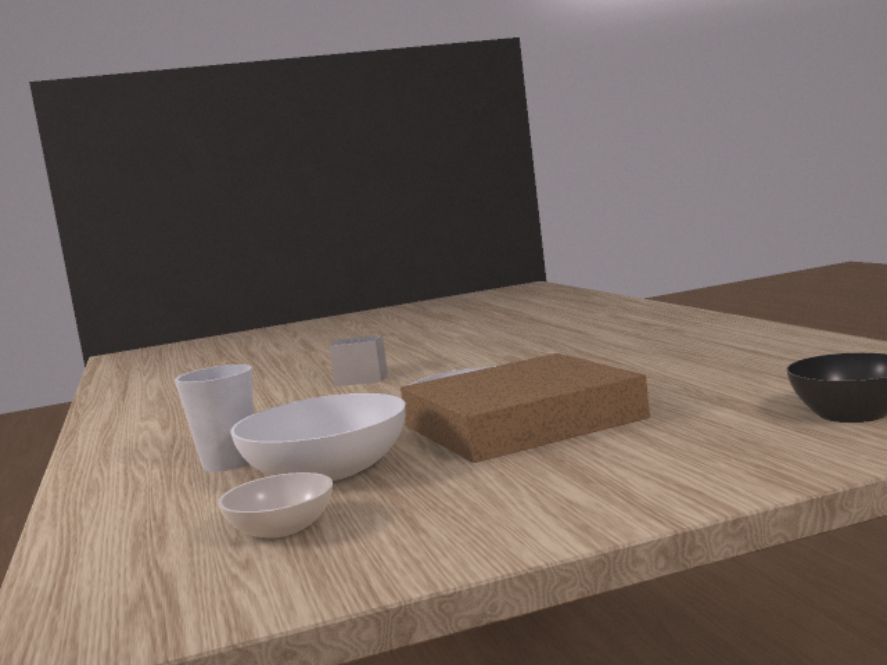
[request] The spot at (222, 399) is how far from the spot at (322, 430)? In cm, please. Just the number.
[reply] 10.1
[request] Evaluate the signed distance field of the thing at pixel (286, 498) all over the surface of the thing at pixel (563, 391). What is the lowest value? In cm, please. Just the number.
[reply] 14.0
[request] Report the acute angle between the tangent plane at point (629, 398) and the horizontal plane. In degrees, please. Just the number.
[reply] 90
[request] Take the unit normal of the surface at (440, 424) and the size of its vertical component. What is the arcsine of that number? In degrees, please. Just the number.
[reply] 0
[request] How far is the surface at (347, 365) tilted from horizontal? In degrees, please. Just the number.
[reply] 90
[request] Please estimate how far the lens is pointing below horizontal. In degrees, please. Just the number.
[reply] 9
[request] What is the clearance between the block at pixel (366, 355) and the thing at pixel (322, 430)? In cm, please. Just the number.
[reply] 27.7
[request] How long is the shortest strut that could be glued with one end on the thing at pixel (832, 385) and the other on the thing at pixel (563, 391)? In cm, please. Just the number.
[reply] 12.4
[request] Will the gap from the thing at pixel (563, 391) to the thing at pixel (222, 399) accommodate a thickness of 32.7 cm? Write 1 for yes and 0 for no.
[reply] 0
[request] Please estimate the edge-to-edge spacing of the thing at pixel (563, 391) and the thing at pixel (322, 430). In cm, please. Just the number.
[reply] 3.2
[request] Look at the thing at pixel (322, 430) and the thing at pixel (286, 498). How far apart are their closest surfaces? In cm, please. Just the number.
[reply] 2.0
